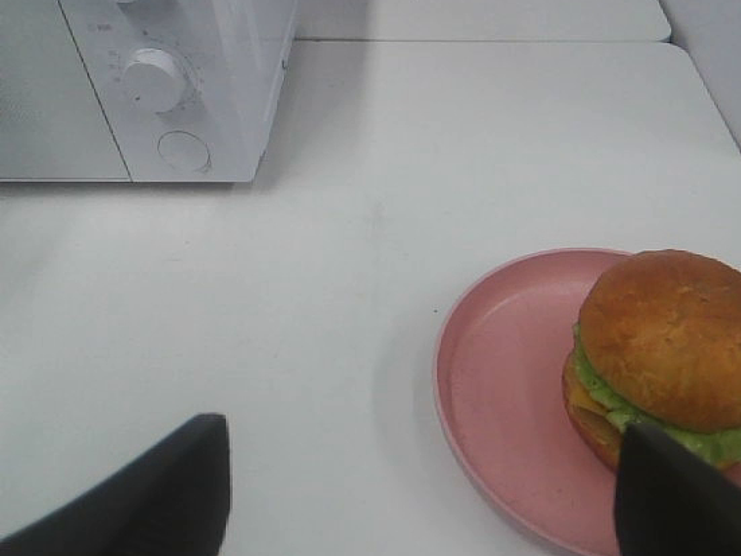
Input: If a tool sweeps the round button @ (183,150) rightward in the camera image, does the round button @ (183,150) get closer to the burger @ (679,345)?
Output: Yes.
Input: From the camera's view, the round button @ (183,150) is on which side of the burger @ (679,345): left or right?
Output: Left.
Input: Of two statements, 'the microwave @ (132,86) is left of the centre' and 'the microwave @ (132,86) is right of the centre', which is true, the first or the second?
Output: The first.
